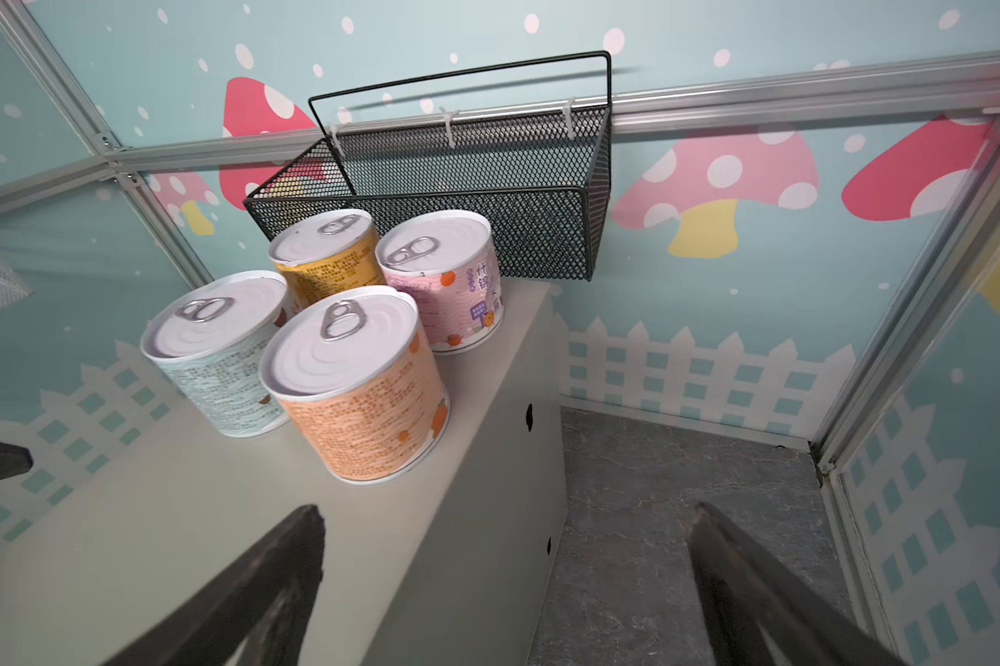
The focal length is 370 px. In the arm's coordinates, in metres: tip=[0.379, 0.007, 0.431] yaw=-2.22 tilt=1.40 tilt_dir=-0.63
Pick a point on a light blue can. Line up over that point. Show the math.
Light blue can: at (208, 338)
Spot straight below the gripper: (524, 630)
Gap right in the image ≈ -0.158 m
Gap up in the image ≈ 0.109 m
Image right, in the arm's axes = (cos(yaw), sin(yaw)) = (cos(-2.22), sin(-2.22)) = (-0.605, -0.797)
Image up, in the arm's axes = (-sin(yaw), cos(yaw)) = (0.797, -0.605)
Move = gap right × image right + gap up × image up = -0.158 × (-0.605, -0.797) + 0.109 × (0.797, -0.605) = (0.182, 0.060) m
New position = tip + move = (0.379, 0.007) + (0.182, 0.060) = (0.561, 0.067) m
Distance to move = √(0.182² + 0.060²) = 0.192 m
Lined up before moving (within 0.02 m)? 0.192 ≥ 0.02, so no
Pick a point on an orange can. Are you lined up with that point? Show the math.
Orange can: at (349, 372)
Spot straight below the gripper: (524, 630)
Gap right in the image ≈ -0.066 m
Gap up in the image ≈ 0.070 m
Image right, in the arm's axes = (cos(yaw), sin(yaw)) = (cos(-2.22), sin(-2.22)) = (-0.605, -0.797)
Image up, in the arm's axes = (-sin(yaw), cos(yaw)) = (0.797, -0.605)
Move = gap right × image right + gap up × image up = -0.066 × (-0.605, -0.797) + 0.070 × (0.797, -0.605) = (0.096, 0.010) m
New position = tip + move = (0.379, 0.007) + (0.096, 0.010) = (0.475, 0.017) m
Distance to move = √(0.096² + 0.010²) = 0.097 m
Lined up (within 0.02 m)? 0.097 ≥ 0.02, so no
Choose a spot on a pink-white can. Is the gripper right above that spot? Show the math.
Pink-white can: at (438, 261)
Spot straight below the gripper: (524, 630)
Gap right in the image ≈ -0.038 m
Gap up in the image ≈ 0.149 m
Image right, in the arm's axes = (cos(yaw), sin(yaw)) = (cos(-2.22), sin(-2.22)) = (-0.605, -0.797)
Image up, in the arm's axes = (-sin(yaw), cos(yaw)) = (0.797, -0.605)
Move = gap right × image right + gap up × image up = -0.038 × (-0.605, -0.797) + 0.149 × (0.797, -0.605) = (0.142, -0.060) m
New position = tip + move = (0.379, 0.007) + (0.142, -0.060) = (0.521, -0.053) m
Distance to move = √(0.142² + (-0.060)²) = 0.154 m
Lined up (within 0.02 m)? 0.154 ≥ 0.02, so no
